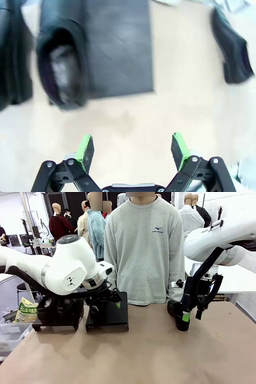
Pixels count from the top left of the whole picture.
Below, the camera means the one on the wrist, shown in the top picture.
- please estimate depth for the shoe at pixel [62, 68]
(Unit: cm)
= 21.9
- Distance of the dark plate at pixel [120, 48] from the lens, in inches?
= 10.0
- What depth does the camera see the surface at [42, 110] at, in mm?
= 306
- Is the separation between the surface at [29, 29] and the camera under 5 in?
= no
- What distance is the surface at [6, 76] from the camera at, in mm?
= 196
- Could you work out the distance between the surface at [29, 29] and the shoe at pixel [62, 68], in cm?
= 22.4
